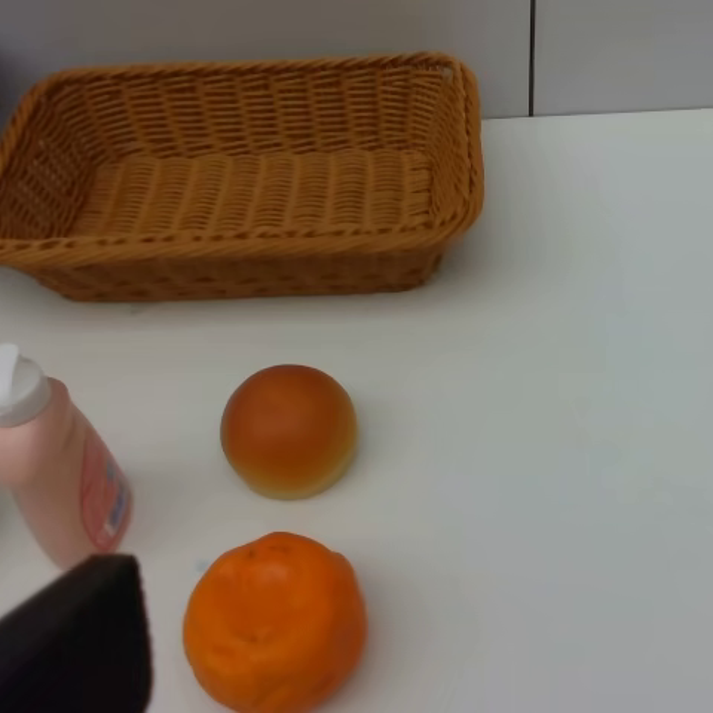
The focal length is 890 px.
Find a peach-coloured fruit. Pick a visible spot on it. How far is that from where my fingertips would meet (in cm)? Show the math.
Where the fingertips would meet: pixel (496, 592), depth: about 12.0 cm
Peach-coloured fruit: pixel (288, 430), depth: about 41.9 cm
Forward = object depth - fingertip depth = 41.9 - 12.0 = 29.9 cm
Right of the fingertips: about -8.6 cm
Down from the fingertips: about 0.1 cm
Total distance = sqrt(forward^2 + right^2 + down^2) = sqrt(29.9^2 + (-8.6)^2 + 0.1^2) = 31.1 cm
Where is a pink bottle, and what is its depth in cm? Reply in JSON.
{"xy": [54, 467], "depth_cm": 37.8}
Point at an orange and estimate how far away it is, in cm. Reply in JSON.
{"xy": [274, 621], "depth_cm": 34.4}
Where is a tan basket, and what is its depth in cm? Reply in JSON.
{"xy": [242, 266], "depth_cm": 50.7}
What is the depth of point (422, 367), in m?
0.51
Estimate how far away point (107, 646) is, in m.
0.11
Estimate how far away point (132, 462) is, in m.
0.47
